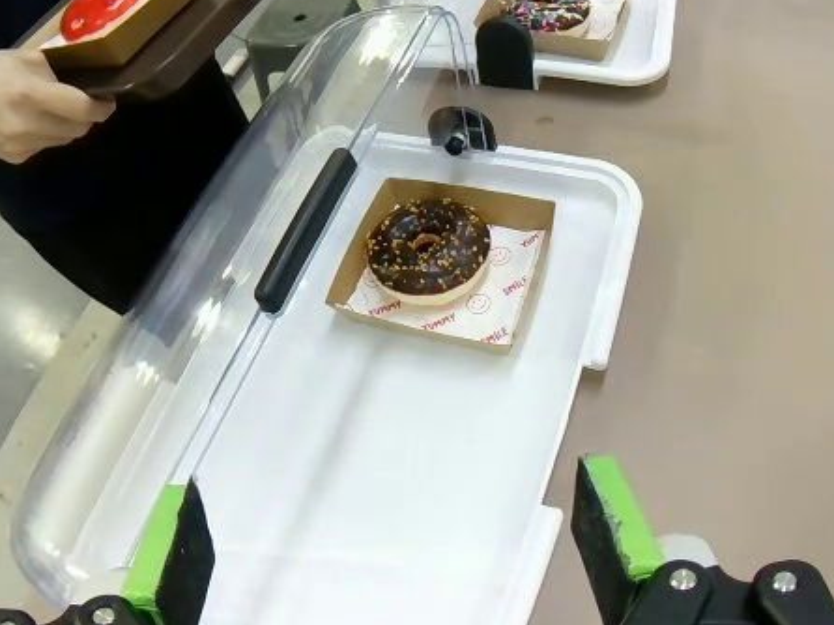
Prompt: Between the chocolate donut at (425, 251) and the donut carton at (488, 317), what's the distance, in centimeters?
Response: Approximately 6.7 centimeters.

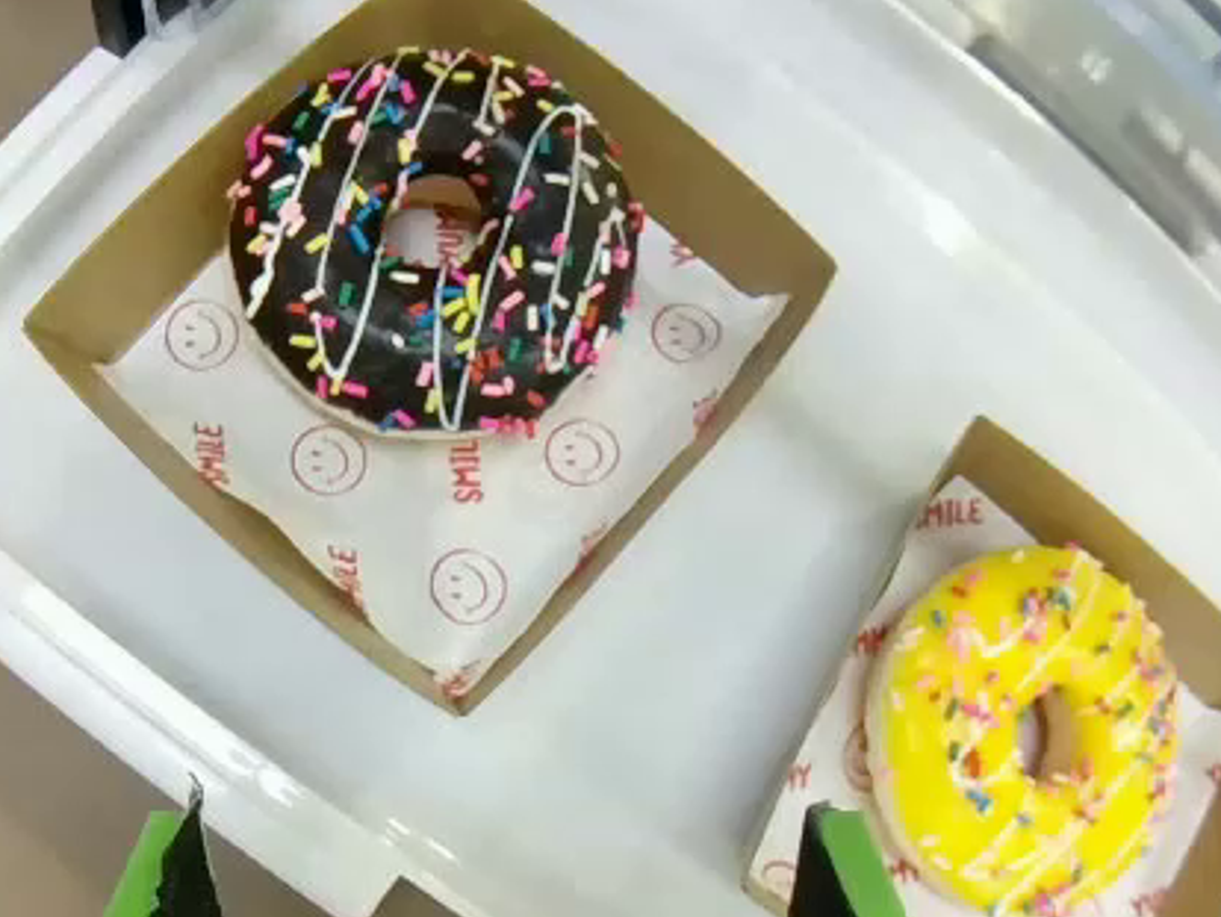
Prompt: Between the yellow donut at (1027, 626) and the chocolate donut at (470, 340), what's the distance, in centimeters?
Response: Approximately 14.5 centimeters.

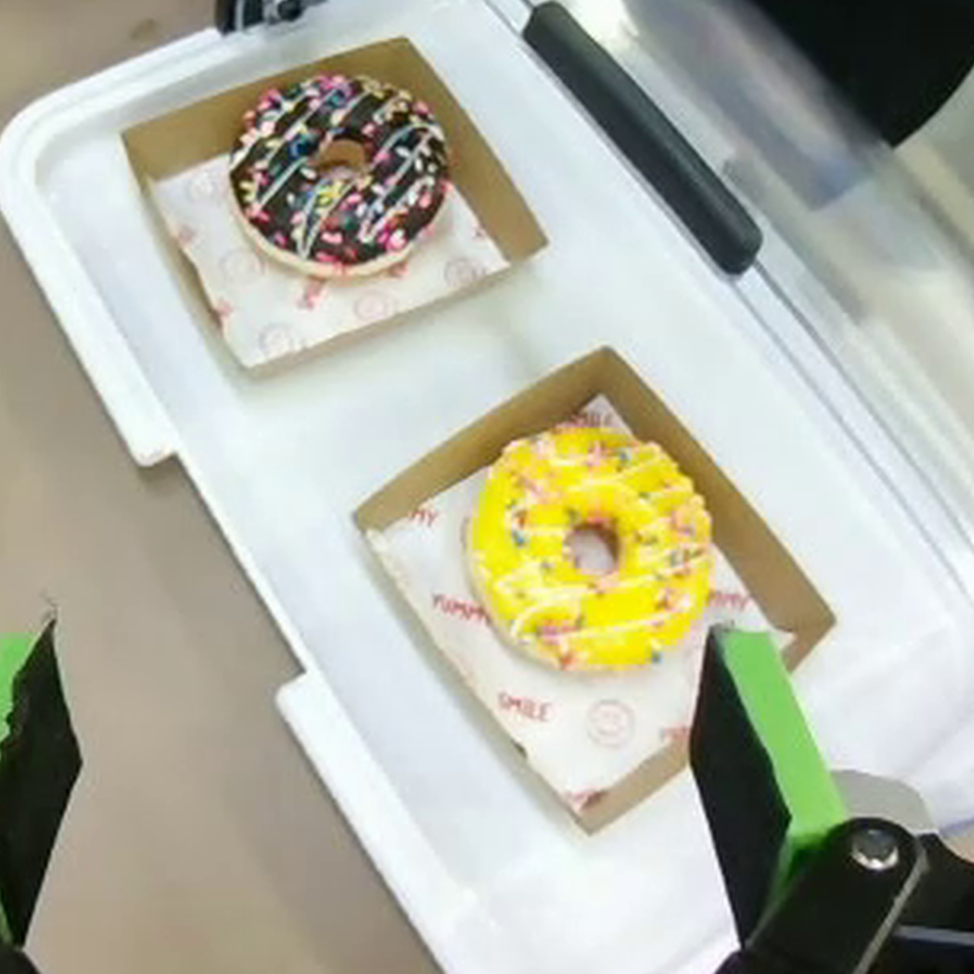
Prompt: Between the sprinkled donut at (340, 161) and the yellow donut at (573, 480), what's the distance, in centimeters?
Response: Approximately 16.5 centimeters.

